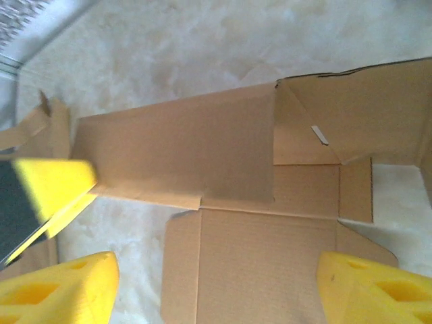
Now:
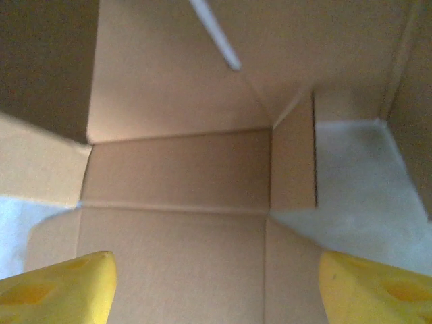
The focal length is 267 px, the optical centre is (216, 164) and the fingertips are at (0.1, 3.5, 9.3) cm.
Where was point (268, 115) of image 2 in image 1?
[338, 157]
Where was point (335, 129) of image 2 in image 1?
[385, 168]
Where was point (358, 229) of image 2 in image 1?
[401, 231]
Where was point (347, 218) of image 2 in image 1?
[393, 223]
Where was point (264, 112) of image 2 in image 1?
[337, 156]
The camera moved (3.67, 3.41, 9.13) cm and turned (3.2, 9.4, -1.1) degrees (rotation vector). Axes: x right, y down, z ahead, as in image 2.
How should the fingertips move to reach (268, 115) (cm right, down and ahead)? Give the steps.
Match in image 1: (338, 157)
Lens distortion: small
Without the rotation = (338, 157) rotated by (-3.2, -9.4, 1.1) degrees = (288, 174)
Disparity in y = 174 - 115 = 59 px
Pixels from centre = 174 - 164 = 10 px
Depth = (focal length * move down - pixels from centre * move ahead) / disparity = (267 * 3.41 - 10 * 9.13) / 59 = (910.47 - 91.3) / 59 = 819.17 / 59 = 13.9 cm
Right of the camera = (x - centre x) * depth / focal length = (268 - 216) * 13.9 / 267 = 2.7 cm
Down from the camera = (y - centre y) * depth / focal length = (115 - 164) * 13.9 / 267 = -2.6 cm
Offset = (right, down, depth) - fingertips = (2.7, -2.6, 13.9) - (0.1, 3.5, 9.3) = (2.6, -6.1, 4.6) cm
Between the fingers? no
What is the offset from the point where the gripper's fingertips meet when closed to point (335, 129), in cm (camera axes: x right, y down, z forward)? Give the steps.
Match in image 1: (385, 168)
Lens distortion: small
Without the rotation = (385, 168) rotated by (-3.2, -9.4, 1.1) degrees = (329, 185)
Disparity in y = 185 - 129 = 56 px
Pixels from centre = 185 - 164 = 21 px
Depth = (focal length * move down - pixels from centre * move ahead) / disparity = (267 * 3.41 - 21 * 9.13) / 56 = (910.47 - 191.73) / 56 = 718.74 / 56 = 12.8 cm
Right of the camera = (x - centre x) * depth / focal length = (335 - 216) * 12.8 / 267 = 5.7 cm
Down from the camera = (y - centre y) * depth / focal length = (129 - 164) * 12.8 / 267 = -1.7 cm
Offset = (right, down, depth) - fingertips = (5.7, -1.7, 12.8) - (0.1, 3.5, 9.3) = (5.6, -5.2, 3.5) cm
Between the fingers? no
